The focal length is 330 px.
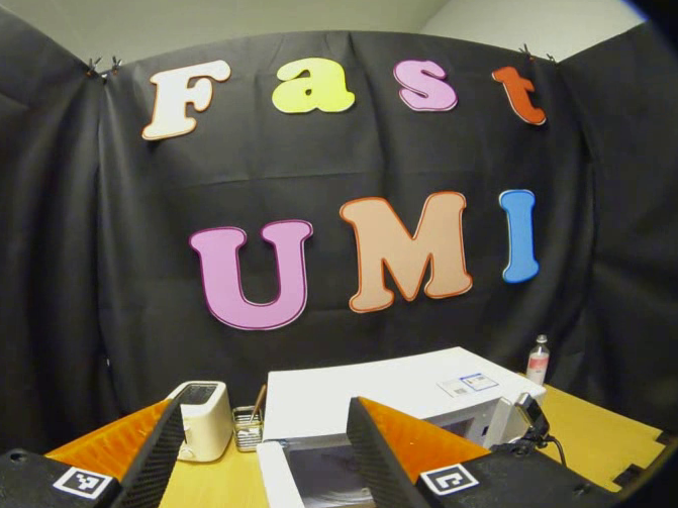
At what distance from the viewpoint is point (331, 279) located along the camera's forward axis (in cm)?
78.7

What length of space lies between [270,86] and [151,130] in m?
0.378

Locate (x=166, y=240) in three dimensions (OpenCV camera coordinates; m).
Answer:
(-0.443, -0.041, 0.747)

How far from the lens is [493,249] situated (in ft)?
2.766

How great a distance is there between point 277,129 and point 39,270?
0.730 metres

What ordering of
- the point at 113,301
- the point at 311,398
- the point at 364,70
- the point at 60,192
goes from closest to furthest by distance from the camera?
the point at 311,398 < the point at 60,192 < the point at 113,301 < the point at 364,70

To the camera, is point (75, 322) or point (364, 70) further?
point (364, 70)

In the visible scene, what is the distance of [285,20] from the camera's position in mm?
916

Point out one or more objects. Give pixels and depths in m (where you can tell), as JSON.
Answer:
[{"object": "cream toaster", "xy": [202, 417], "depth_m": 0.492}, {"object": "microwave", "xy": [386, 389], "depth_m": 0.461}, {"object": "small bottle", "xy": [538, 361]}]

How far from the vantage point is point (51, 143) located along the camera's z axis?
53.2 centimetres

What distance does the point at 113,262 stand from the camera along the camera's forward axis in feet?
2.369

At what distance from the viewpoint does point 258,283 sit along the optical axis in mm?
771

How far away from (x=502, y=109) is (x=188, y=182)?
1019 millimetres

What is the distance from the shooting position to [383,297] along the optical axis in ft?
2.614

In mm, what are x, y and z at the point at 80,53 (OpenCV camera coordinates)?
(-942, -947, 719)

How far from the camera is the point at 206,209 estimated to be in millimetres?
764

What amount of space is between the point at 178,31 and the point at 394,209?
1.082 m
